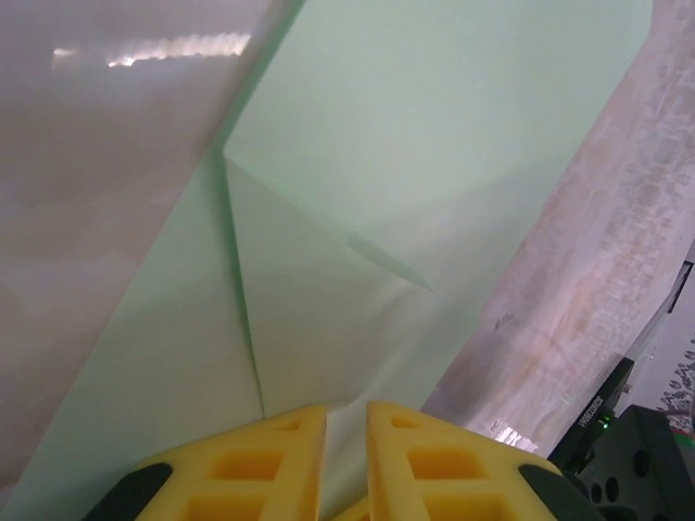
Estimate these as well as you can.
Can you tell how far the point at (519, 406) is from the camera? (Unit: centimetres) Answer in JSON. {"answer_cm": 21.2}
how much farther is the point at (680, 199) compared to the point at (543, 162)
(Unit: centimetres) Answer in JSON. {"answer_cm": 18.7}
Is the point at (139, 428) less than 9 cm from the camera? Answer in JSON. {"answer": true}
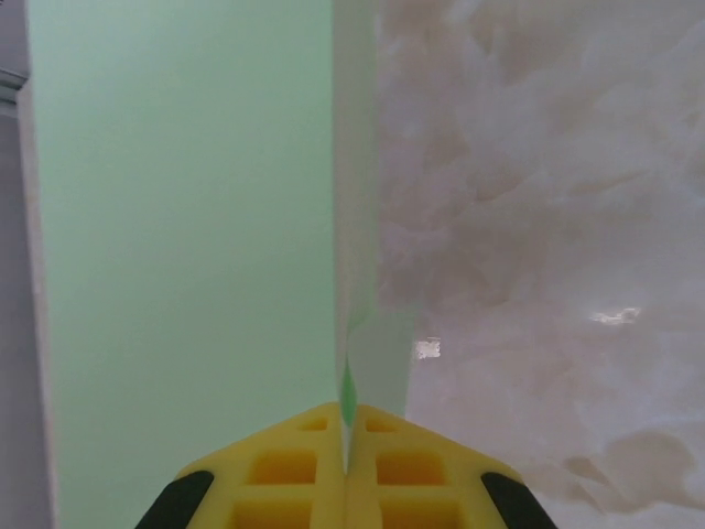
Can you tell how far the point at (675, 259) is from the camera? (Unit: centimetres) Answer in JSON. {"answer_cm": 14.8}
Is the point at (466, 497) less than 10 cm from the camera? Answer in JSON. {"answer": true}
